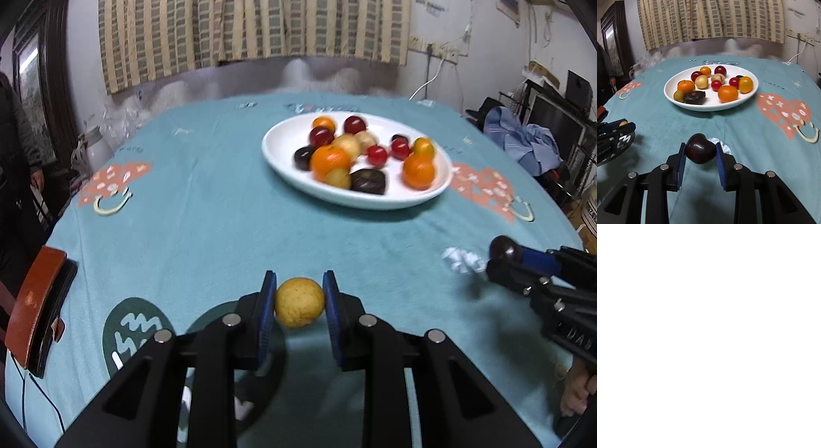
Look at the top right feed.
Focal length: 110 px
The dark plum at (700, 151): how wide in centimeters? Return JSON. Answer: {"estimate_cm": 3.1}
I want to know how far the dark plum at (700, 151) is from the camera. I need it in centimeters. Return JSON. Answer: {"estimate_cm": 10.3}
